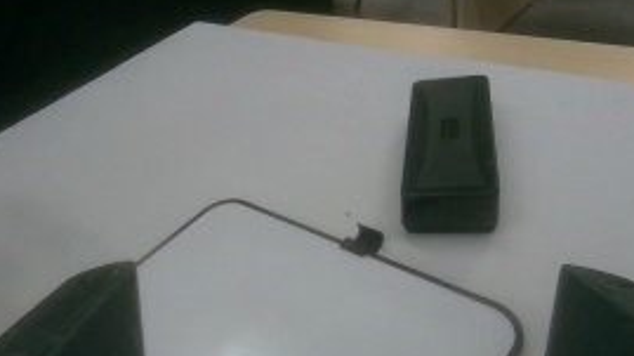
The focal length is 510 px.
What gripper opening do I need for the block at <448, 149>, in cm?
The block at <448, 149>: about 4.8 cm.

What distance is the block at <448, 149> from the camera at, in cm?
The depth is 28.8 cm.

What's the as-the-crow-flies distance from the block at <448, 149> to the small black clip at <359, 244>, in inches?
They're about 2.9 in apart.

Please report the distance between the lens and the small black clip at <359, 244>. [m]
Estimated at 0.282 m.

